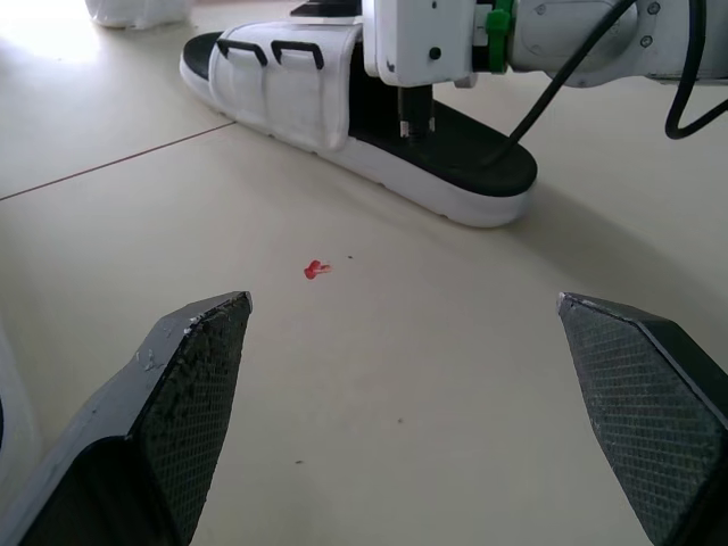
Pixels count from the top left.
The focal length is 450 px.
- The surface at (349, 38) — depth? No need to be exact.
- 241 millimeters
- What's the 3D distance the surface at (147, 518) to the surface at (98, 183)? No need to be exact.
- 246 millimeters
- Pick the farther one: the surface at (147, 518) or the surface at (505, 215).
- the surface at (505, 215)
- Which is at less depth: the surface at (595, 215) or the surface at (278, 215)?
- the surface at (278, 215)
